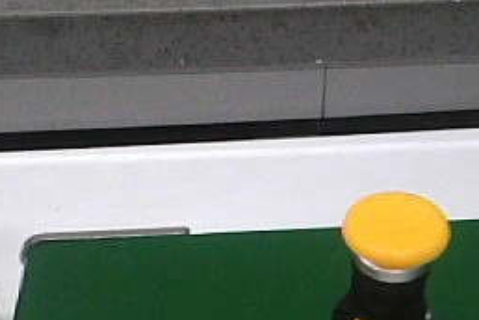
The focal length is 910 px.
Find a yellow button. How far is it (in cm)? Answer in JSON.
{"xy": [394, 229], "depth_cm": 32.5}
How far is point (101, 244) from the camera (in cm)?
42.9
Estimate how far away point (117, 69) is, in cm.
56.1
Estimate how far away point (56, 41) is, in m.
0.543
